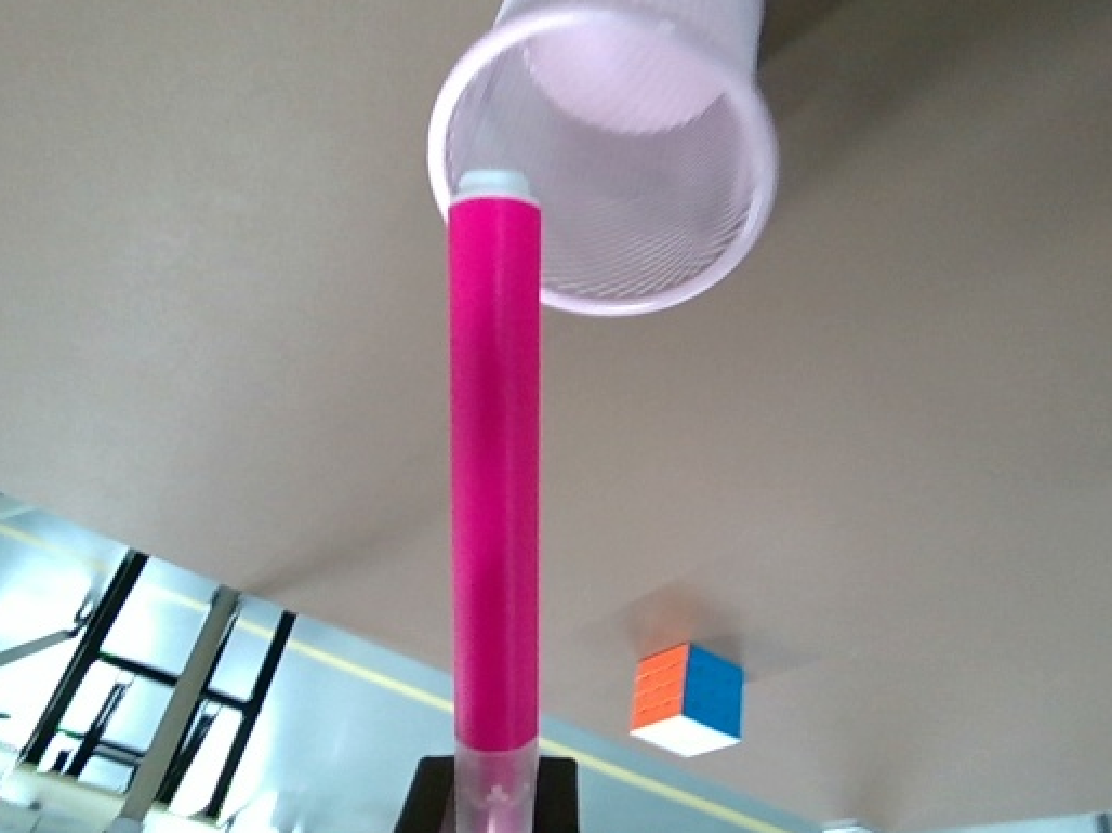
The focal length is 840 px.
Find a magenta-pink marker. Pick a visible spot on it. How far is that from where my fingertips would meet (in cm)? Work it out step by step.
Where the fingertips would meet: pixel (495, 806), depth ≈ 16.4 cm
Magenta-pink marker: pixel (494, 219), depth ≈ 12.1 cm
Ahead = object depth - fingertip depth = 12.1 - 16.4 = -4.3 cm
Right of the fingertips ≈ 0.3 cm
Down from the fingertips ≈ -10.1 cm
Total distance = √(ahead² + right² + down²) = √((-4.3)² + 0.3² + (-10.1)²) = 11.0 cm
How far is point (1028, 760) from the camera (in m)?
0.718
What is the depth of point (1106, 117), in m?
0.270
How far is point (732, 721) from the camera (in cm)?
61.8
